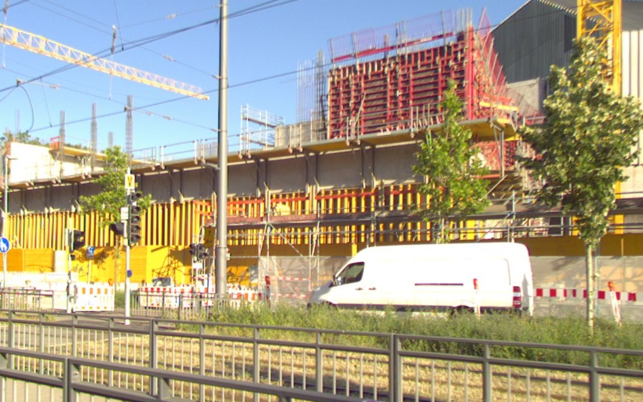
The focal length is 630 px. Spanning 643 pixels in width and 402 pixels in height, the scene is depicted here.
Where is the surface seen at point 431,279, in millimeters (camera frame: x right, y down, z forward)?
(3202, 2318, 19742)

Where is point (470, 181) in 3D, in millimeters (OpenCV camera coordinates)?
(5184, -649, 24284)

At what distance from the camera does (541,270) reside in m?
18.5

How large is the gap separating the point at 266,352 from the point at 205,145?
26.5m

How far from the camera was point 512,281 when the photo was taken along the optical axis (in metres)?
18.8

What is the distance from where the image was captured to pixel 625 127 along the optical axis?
13.3 metres

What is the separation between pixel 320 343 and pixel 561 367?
434 cm

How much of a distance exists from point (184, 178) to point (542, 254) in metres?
23.4

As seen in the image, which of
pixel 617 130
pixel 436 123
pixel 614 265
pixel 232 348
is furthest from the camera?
pixel 436 123

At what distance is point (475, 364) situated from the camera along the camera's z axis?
12.4 metres

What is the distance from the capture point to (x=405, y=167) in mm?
30722

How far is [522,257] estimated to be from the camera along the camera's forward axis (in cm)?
1882

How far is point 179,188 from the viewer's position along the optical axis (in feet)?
122

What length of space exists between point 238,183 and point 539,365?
85.6ft

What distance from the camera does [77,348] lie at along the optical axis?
11128 mm

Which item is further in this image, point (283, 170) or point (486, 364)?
point (283, 170)

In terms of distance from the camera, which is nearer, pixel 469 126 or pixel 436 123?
pixel 469 126

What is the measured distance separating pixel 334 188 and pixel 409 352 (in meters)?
21.6

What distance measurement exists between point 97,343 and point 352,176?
21.2 metres

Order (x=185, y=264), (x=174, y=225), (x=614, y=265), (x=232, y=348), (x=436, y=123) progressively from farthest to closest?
(x=174, y=225), (x=185, y=264), (x=436, y=123), (x=614, y=265), (x=232, y=348)

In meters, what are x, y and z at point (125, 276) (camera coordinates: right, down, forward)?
(-10.79, 4.01, 33.70)

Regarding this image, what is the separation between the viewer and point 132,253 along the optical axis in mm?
33672

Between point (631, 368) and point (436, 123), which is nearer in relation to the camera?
point (631, 368)
